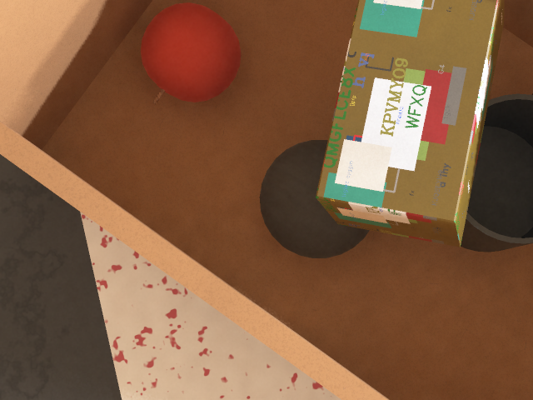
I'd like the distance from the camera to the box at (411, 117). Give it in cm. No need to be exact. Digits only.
52

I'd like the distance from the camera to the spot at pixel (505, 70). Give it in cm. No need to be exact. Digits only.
69

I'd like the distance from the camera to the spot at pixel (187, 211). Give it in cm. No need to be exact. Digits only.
68

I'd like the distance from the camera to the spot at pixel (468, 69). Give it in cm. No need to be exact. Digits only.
52

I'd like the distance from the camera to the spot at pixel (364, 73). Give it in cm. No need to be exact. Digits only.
53

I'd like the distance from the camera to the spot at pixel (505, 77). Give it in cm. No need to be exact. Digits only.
69

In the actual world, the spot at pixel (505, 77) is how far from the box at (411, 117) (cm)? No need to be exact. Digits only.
20

